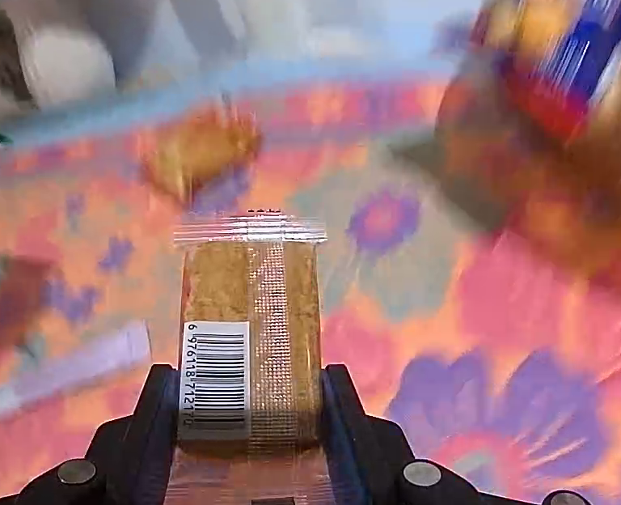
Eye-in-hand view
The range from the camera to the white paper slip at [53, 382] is 23.3 centimeters.
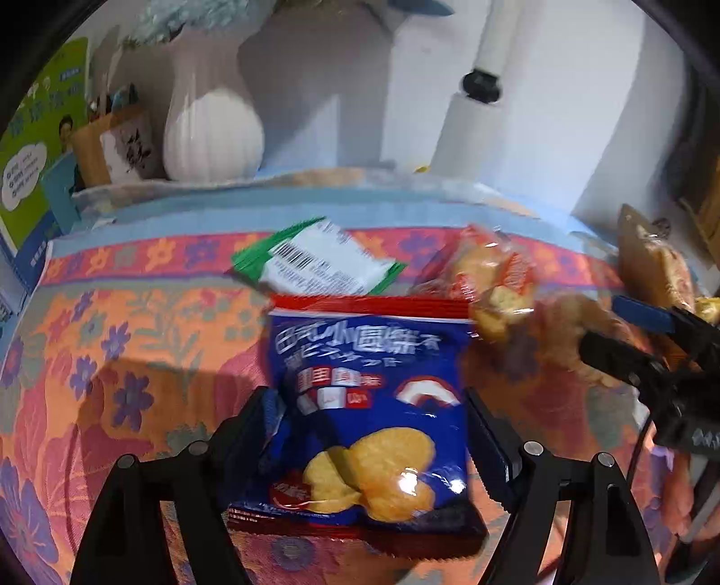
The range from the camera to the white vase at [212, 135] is 15.6 centimeters.
